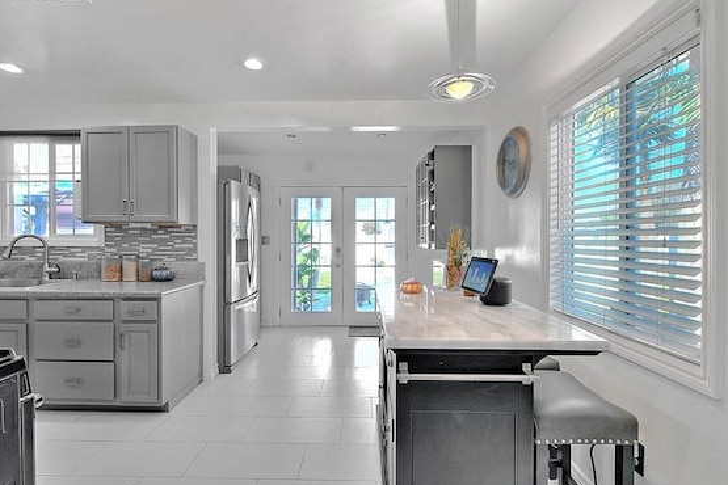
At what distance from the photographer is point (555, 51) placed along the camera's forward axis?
8.07 ft

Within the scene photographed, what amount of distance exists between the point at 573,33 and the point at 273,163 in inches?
172

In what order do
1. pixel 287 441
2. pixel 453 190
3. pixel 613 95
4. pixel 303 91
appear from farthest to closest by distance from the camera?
pixel 453 190 → pixel 303 91 → pixel 287 441 → pixel 613 95

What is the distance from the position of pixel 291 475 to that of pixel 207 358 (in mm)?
1825

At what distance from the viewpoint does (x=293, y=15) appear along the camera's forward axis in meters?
2.24

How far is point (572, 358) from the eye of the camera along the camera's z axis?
2.35m

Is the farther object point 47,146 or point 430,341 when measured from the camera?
point 47,146

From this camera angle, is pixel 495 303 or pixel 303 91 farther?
pixel 303 91

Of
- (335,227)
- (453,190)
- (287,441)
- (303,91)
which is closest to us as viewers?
(287,441)

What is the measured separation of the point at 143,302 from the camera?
301 centimetres

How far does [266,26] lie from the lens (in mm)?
2368

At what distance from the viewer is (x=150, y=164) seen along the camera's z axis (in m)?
3.40

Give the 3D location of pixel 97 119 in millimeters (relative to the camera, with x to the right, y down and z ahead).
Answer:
(-2382, -1097, 3694)

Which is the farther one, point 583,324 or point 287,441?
point 287,441

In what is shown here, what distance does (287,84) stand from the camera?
129 inches

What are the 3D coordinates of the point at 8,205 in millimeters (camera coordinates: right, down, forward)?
(-3256, -343, 3775)

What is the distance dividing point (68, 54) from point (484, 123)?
3.14 metres

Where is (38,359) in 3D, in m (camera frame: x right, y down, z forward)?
(-2.36, 0.85, 3.01)

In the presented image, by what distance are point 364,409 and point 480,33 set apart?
8.70 ft

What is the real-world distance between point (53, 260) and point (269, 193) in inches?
108

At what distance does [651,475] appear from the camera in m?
1.67

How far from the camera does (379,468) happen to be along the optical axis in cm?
236

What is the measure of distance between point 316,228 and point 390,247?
1.07 meters
